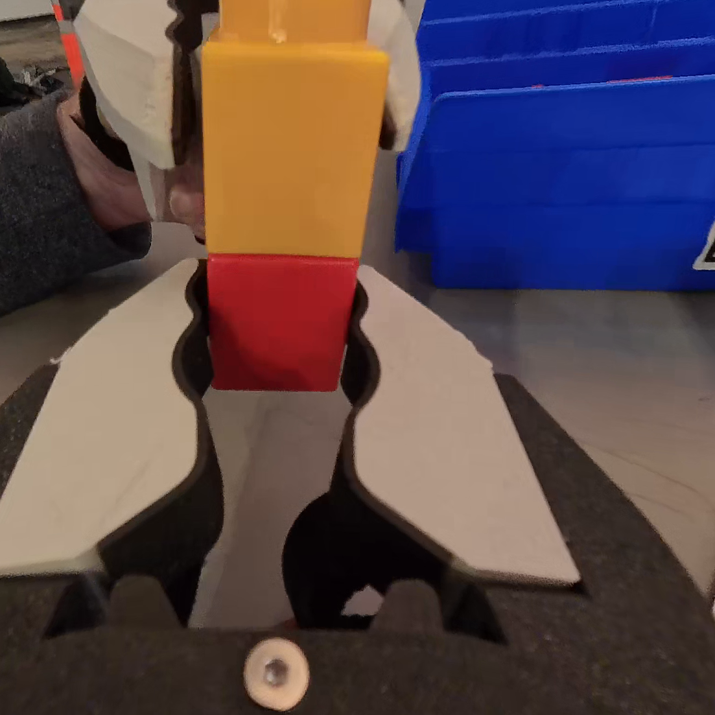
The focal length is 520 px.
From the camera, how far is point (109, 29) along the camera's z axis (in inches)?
4.09

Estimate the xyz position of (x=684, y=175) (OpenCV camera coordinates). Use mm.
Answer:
(122, -71, 218)

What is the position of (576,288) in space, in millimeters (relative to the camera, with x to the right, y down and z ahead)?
(101, -36, 271)

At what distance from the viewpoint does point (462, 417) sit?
0.088 meters

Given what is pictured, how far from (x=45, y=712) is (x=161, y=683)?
1.0 centimetres

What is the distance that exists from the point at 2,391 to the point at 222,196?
215 millimetres

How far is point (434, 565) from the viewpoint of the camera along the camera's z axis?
68 millimetres

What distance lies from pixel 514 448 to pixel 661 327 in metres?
0.203

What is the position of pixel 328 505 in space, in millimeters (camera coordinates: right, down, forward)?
(-13, 52, 197)

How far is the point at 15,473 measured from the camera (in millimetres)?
67

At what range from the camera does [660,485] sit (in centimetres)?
20.2

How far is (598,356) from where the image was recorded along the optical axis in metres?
0.244

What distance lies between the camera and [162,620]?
56mm

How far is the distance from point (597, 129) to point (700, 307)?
0.106 metres

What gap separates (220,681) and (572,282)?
0.835ft

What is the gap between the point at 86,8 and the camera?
0.112m

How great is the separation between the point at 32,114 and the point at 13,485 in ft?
0.795

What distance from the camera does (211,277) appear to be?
0.104 metres
